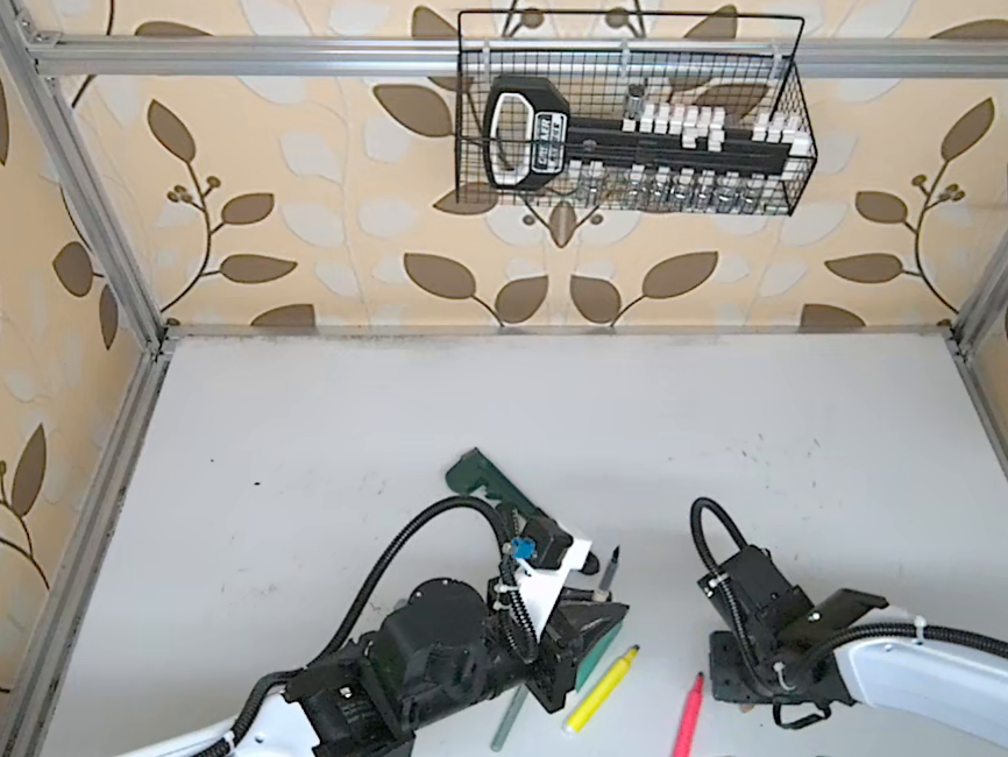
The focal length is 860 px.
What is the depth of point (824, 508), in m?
1.04
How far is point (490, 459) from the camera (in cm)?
107.4
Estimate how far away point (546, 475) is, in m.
1.07
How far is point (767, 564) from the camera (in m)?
0.73
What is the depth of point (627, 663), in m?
0.91
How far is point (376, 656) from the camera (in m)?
0.60
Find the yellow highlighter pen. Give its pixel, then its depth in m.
(607, 688), 0.892 m
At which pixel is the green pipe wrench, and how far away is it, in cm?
(471, 473), 105.3 cm
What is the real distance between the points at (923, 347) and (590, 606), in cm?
77.2
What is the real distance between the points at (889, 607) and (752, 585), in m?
0.11
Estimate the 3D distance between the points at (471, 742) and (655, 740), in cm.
18.6
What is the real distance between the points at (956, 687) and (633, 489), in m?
0.54
